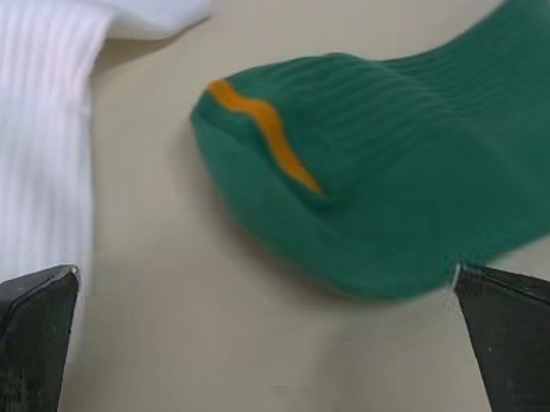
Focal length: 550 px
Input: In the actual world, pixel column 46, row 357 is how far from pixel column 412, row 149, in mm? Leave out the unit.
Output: 117
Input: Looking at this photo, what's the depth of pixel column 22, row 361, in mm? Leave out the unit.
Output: 69
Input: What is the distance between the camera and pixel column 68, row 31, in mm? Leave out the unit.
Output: 141
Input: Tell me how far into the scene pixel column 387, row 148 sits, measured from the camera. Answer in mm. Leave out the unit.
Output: 158
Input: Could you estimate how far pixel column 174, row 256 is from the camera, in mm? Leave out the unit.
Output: 141
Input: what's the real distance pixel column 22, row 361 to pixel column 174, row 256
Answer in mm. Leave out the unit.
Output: 72
